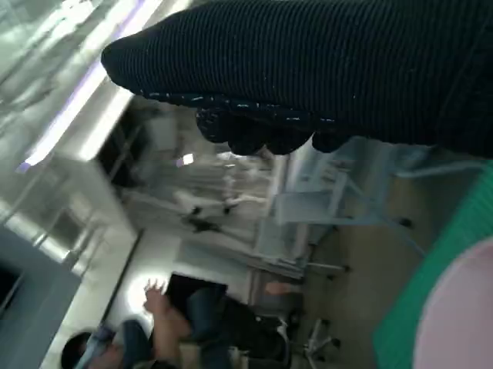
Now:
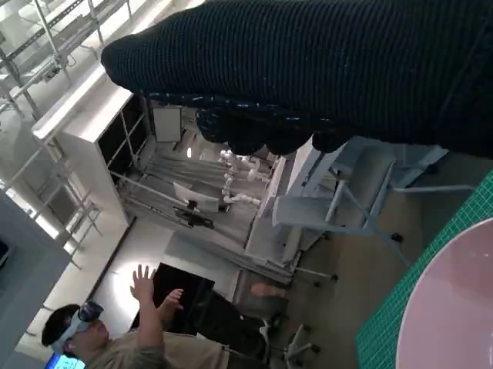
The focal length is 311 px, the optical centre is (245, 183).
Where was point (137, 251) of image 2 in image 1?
[148, 263]
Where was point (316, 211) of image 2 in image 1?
[321, 205]
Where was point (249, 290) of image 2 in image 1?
[264, 289]
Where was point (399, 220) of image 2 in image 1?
[406, 205]
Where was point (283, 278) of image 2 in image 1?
[296, 274]
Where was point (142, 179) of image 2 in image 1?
[145, 190]
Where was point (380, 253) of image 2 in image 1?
[391, 240]
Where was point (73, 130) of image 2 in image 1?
[71, 148]
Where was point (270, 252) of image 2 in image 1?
[280, 250]
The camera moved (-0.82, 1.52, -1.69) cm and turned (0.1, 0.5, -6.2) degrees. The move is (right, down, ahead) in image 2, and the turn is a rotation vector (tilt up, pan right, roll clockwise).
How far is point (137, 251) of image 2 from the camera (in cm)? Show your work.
In image 1: (148, 263)
Lens distortion: small
Corrected for the turn = (148, 263) rotated by (-0.1, -0.5, 6.2) degrees = (137, 253)
Disparity in y = 253 - 251 = 2 px, too small to triangulate
Depth ≈ 429.6 cm
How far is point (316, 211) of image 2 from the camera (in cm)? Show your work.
In image 1: (321, 205)
Lens distortion: small
Corrected for the turn = (321, 205) rotated by (-0.1, -0.5, 6.2) degrees = (315, 213)
Disparity in y = 213 - 211 = 2 px, too small to triangulate
Depth ≈ 153.9 cm
